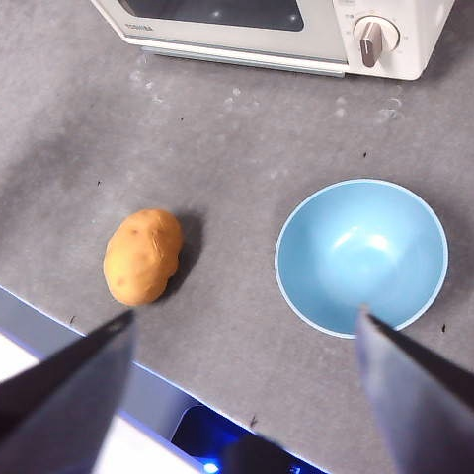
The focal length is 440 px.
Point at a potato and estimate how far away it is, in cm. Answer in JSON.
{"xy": [143, 256], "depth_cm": 39.0}
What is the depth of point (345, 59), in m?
0.401
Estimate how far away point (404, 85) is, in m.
0.418
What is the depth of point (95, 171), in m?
0.528
